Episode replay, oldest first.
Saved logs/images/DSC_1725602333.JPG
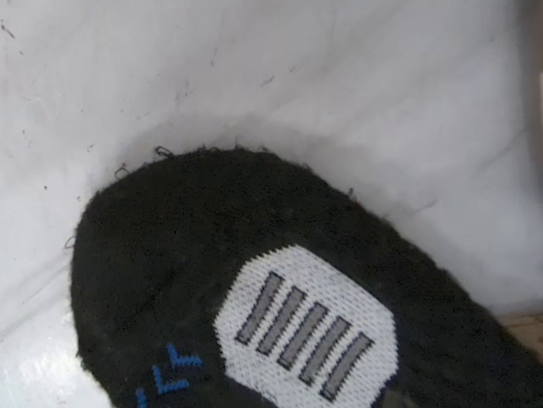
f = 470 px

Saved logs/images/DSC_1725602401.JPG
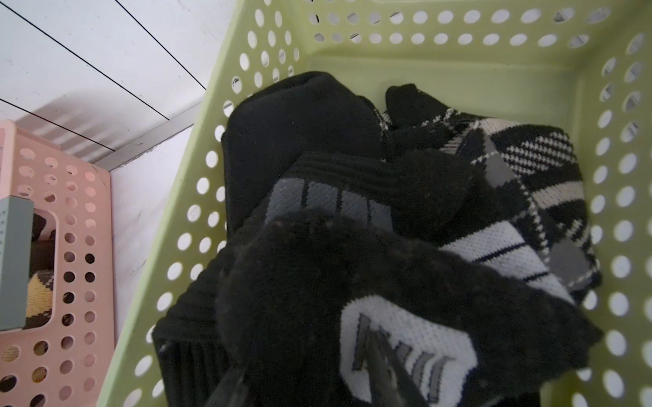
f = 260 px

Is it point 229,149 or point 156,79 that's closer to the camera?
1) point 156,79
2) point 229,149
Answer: 2
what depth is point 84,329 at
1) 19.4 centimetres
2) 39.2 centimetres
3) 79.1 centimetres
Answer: 1
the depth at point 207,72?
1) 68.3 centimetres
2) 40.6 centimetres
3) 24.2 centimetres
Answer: 3
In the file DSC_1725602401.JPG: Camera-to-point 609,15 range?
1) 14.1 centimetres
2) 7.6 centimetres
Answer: 1
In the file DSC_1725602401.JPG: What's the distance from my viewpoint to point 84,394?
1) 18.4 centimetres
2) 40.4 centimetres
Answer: 1
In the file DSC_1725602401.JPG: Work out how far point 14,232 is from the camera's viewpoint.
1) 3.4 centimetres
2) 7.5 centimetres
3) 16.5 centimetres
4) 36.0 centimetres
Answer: 3
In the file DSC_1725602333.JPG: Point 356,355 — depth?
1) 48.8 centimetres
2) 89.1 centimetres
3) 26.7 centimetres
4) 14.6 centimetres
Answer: 4
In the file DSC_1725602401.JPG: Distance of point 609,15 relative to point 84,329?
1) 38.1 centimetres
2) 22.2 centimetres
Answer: 1
